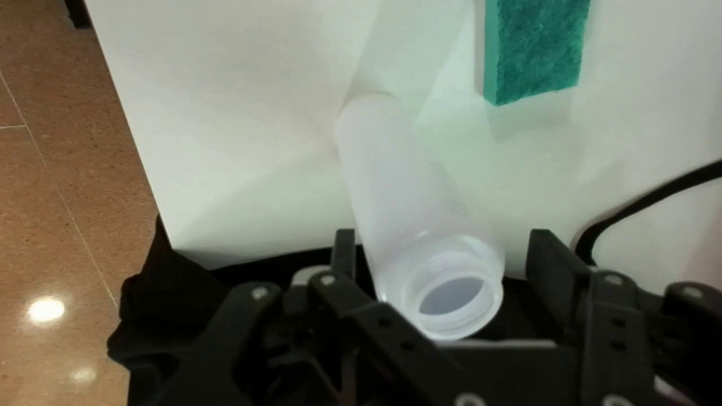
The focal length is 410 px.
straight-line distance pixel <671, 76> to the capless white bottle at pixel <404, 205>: 11 inches
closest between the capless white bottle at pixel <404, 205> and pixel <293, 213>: The capless white bottle at pixel <404, 205>
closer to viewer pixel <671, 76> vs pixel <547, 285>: Pixel <547, 285>
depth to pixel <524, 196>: 14 inches
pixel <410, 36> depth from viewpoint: 10 inches
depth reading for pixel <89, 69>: 36 inches
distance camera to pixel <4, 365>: 49 inches
